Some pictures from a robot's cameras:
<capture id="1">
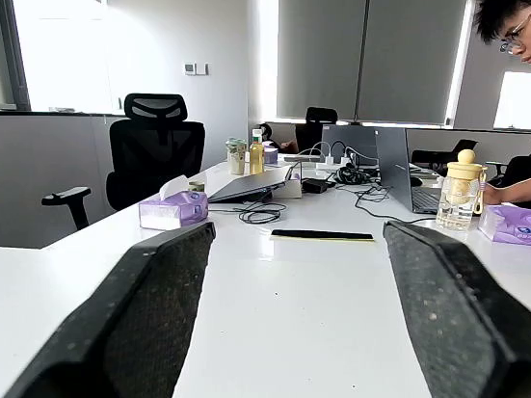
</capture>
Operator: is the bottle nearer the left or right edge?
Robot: right
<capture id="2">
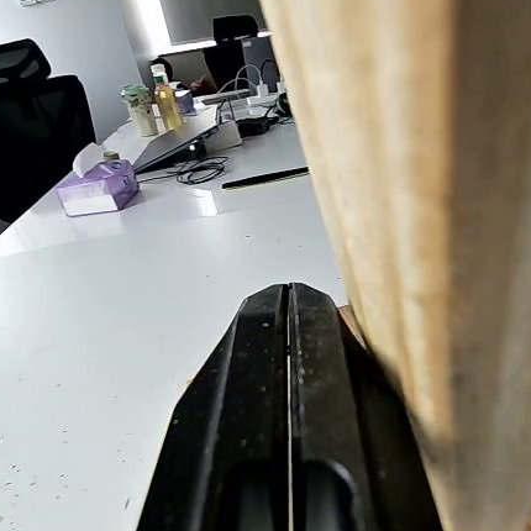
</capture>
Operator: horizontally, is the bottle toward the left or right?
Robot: left
